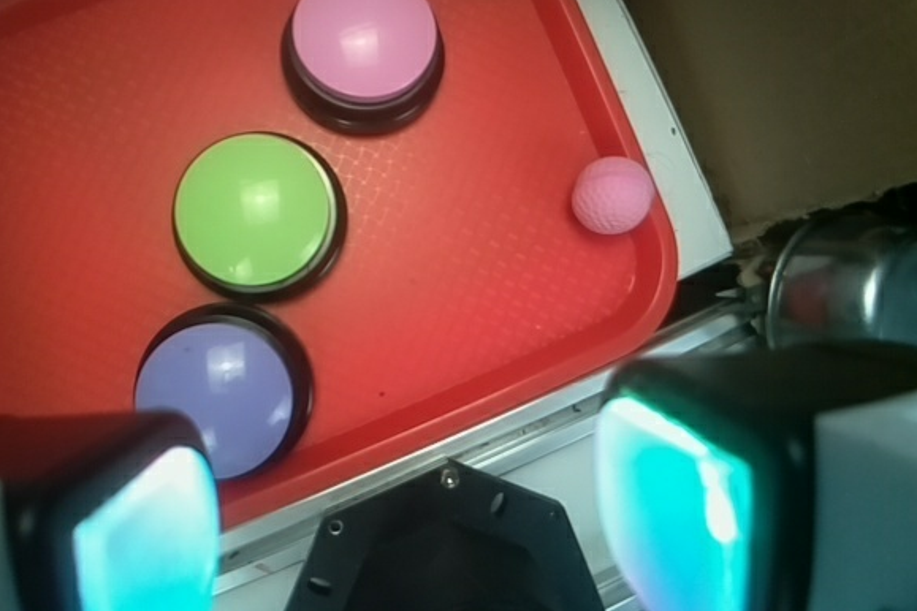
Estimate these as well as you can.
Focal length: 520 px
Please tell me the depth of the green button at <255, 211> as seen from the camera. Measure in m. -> 0.241 metres
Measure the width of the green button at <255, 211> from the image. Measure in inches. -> 2.9 inches
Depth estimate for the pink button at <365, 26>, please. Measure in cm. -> 25.3 centimetres
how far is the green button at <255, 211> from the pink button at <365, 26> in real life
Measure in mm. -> 105 millimetres
